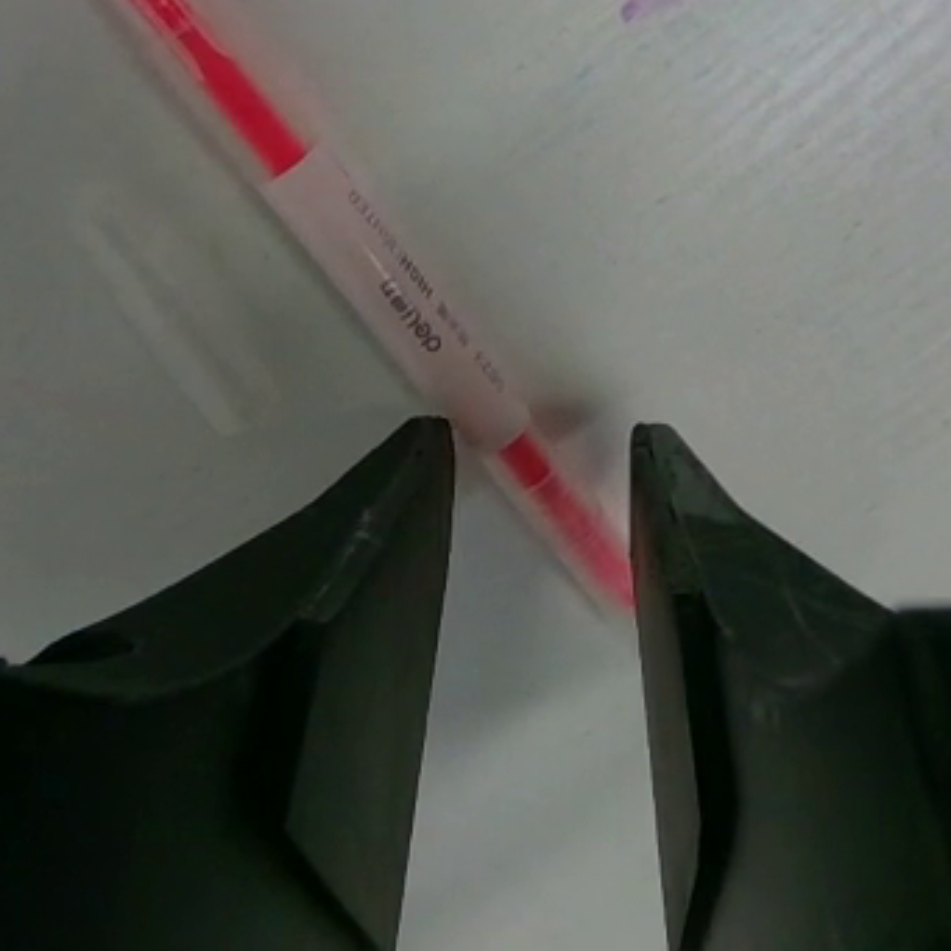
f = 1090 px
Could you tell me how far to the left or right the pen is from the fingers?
Left 2.5 cm.
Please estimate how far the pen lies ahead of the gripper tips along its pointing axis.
1.5 cm.
